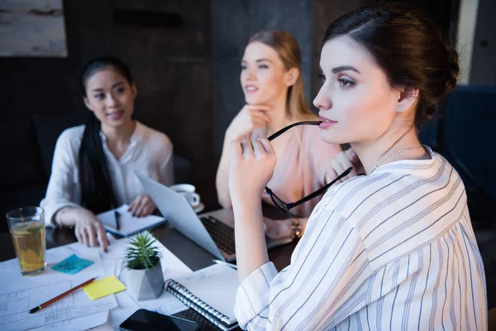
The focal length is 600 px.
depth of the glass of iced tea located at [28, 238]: 122.1 cm
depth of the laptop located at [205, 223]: 145.4 cm
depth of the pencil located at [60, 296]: 112.1 cm
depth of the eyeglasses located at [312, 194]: 110.6 cm
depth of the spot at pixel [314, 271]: 92.0 cm
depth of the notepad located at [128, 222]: 148.4 cm
